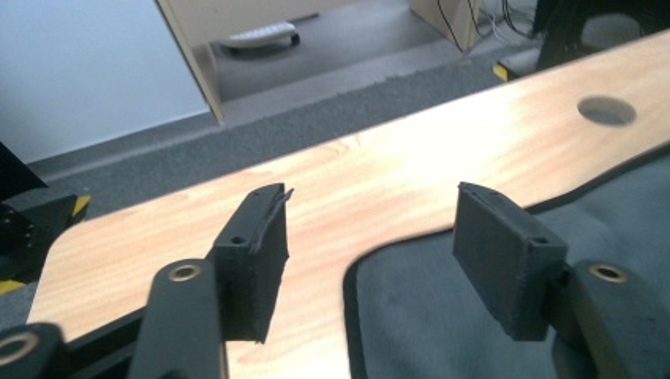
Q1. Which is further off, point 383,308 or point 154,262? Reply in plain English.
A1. In this photo, of point 383,308 and point 154,262, the more distant one is point 154,262.

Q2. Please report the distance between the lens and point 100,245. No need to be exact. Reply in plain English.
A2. The estimated depth of point 100,245 from the camera is 0.31 meters.

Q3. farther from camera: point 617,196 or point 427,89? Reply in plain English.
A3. Looking at point 617,196 and point 427,89, the one further back is point 427,89.

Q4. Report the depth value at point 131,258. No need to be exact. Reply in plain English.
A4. The distance from the camera to point 131,258 comes out to 0.30 meters.

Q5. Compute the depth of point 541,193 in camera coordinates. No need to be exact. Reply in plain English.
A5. Point 541,193 appears at a camera distance of 0.28 meters.

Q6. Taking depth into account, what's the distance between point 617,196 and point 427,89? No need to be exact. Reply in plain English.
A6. In the real scene, point 617,196 and point 427,89 are separated by 1.18 meters, point to point.

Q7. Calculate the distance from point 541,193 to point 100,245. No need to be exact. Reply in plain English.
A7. A straight line from point 541,193 to point 100,245 would be 0.39 meters long.

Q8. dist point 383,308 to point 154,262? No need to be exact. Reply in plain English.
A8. Point 154,262 lies at a distance from point 383,308 of about 0.20 meters.

